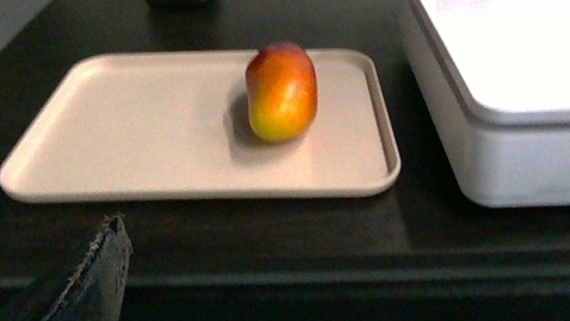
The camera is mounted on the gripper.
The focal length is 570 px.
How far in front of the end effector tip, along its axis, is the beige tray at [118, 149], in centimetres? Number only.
30.5
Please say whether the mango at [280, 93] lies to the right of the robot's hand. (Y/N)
N
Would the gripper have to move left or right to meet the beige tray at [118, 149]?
left
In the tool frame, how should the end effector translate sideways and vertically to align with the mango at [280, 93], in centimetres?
left by 2.4 / down by 15.2
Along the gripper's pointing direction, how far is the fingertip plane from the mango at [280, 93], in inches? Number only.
12.2
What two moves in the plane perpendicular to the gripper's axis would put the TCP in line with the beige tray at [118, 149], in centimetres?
left by 15.9 / down by 20.3
